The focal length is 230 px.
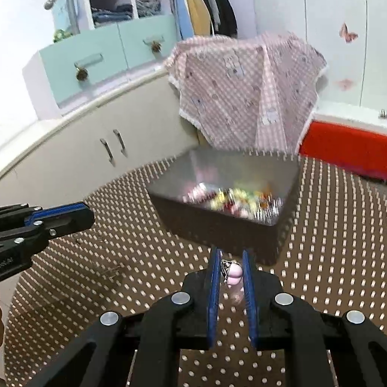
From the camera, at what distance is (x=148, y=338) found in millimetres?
61

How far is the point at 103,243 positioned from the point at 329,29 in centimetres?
160.1

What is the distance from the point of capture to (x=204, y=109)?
3.605ft

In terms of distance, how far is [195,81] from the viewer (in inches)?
40.48

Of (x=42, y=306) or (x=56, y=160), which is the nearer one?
(x=42, y=306)

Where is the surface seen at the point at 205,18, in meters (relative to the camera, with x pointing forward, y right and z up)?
(1.040, 0.025, 0.980)

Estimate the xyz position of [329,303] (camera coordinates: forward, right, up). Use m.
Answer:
(0.168, 0.120, -0.101)

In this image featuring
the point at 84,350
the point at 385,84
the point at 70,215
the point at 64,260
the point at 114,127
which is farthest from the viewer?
the point at 385,84

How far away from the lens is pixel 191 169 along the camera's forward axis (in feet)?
1.000

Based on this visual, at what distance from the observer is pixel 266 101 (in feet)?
2.711

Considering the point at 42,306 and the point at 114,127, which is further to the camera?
the point at 114,127

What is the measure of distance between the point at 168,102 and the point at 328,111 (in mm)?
917

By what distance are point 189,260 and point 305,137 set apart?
4.139ft

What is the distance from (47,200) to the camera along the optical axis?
2.311ft

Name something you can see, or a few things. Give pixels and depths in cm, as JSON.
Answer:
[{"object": "pink checked cloth", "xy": [250, 95], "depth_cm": 89.0}]

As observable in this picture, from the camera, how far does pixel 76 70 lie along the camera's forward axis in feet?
2.431

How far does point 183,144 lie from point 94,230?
0.965 metres

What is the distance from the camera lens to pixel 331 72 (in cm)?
117.4
